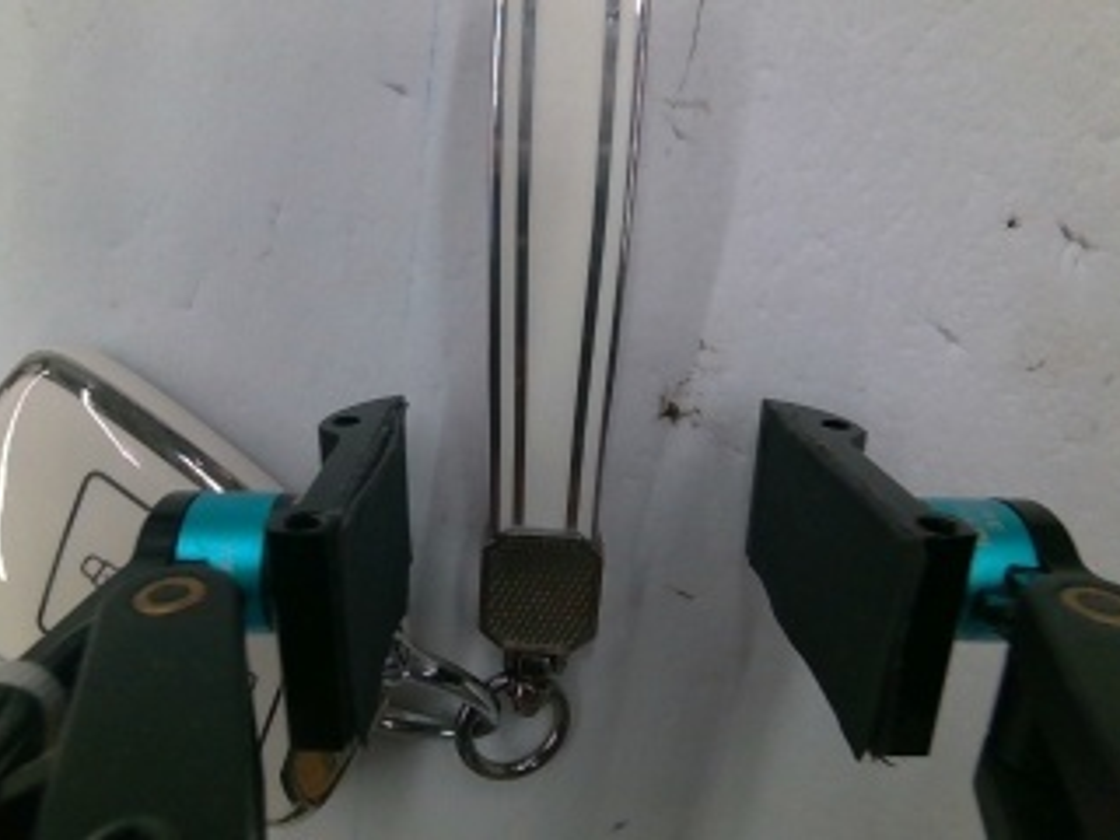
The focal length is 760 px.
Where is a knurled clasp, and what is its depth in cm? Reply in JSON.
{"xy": [537, 589], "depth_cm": 10.0}
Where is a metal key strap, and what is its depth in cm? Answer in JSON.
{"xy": [561, 264], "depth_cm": 10.3}
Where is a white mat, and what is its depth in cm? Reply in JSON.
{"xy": [995, 211], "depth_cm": 10.0}
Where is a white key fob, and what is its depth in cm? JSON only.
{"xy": [64, 502], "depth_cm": 9.3}
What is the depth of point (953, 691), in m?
0.100
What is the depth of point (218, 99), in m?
0.103
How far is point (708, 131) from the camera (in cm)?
10.0
